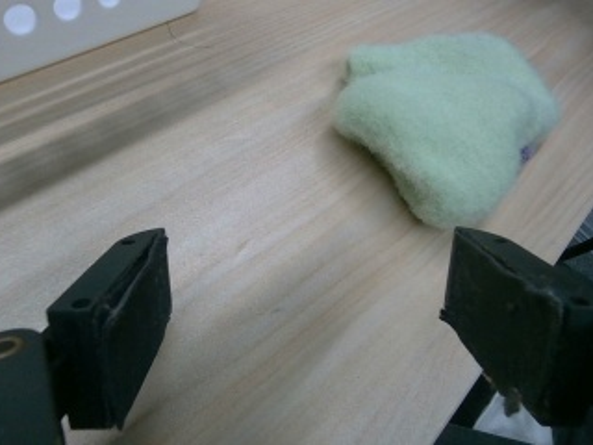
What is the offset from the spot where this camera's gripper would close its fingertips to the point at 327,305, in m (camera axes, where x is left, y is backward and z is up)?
(-0.005, -0.014, -0.018)

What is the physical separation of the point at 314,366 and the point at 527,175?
0.138 meters

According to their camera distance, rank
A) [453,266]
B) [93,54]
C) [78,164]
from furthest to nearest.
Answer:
[93,54] → [78,164] → [453,266]

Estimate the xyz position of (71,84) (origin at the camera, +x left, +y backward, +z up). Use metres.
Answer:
(0.078, -0.135, 0.048)

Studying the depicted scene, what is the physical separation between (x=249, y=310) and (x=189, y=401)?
0.096ft

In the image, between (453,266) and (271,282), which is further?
(271,282)

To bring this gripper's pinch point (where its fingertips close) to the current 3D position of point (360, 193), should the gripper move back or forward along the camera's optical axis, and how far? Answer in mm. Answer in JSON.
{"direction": "forward", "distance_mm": 39}

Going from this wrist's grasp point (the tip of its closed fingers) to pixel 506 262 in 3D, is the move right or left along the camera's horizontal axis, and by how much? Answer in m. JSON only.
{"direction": "right", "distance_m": 0.036}

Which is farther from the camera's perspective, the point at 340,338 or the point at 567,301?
the point at 340,338

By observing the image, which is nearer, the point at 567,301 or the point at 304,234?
the point at 567,301

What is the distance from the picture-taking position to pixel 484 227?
165 millimetres

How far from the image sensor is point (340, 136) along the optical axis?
0.163m

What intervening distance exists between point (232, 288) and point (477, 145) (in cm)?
9.9

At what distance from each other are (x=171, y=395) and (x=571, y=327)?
89mm

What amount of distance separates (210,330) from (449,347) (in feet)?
0.257

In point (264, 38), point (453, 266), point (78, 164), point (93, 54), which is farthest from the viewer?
point (264, 38)

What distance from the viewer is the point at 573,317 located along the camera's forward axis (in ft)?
0.210

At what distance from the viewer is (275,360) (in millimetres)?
115

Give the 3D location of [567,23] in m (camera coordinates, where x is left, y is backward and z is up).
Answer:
(-0.180, -0.274, 0.132)

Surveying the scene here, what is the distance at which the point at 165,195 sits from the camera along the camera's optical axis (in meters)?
0.127

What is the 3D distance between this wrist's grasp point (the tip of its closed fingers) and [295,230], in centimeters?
2.4

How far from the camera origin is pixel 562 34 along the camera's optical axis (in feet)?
0.866

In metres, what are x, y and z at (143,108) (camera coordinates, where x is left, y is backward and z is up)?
(0.054, -0.140, 0.040)

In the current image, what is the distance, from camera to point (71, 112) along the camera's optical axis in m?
0.130

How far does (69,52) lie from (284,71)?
0.269ft

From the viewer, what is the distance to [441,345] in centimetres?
13.4

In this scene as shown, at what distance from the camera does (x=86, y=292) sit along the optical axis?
6.5 cm
